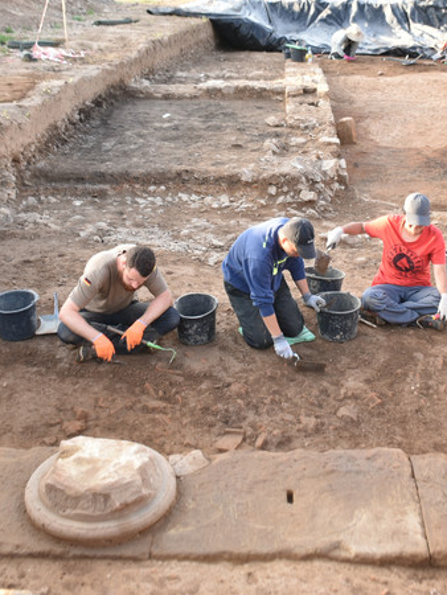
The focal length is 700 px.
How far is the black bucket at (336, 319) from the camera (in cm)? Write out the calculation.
Opposite edges: (339, 291), (339, 342)
Real span across the view ≈ 34.1 cm
Apparent span = 342 - 291 = 51 px
Distance = focal length × real span / apparent span = 700 × 34.1 / 51 = 468.0 cm
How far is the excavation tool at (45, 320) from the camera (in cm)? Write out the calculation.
Opposite edges: (55, 291), (44, 335)
Real span across the view ≈ 29.6 cm
Apparent span = √((55 - 44)² + (335 - 291)²) = 45 px
Distance = focal length × real span / apparent span = 700 × 29.6 / 45 = 460.4 cm
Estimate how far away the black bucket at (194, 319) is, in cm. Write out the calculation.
Opposite edges: (196, 292), (196, 345)
Real span across the view ≈ 34.2 cm
Apparent span = 345 - 292 = 53 px
Distance = focal length × real span / apparent span = 700 × 34.2 / 53 = 451.7 cm
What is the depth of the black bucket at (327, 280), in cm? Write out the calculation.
Opposite edges: (305, 276), (345, 276)
Real span across the view ≈ 29.7 cm
Apparent span = 345 - 305 = 40 px
Distance = focal length × real span / apparent span = 700 × 29.7 / 40 = 519.8 cm
